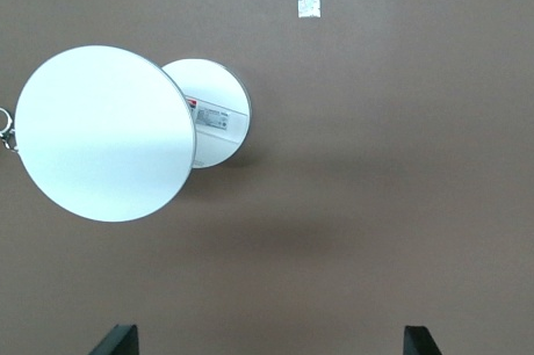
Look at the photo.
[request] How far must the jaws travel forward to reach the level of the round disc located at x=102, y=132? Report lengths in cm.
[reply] 13.5 centimeters.
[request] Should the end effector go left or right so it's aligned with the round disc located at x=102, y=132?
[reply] Left.
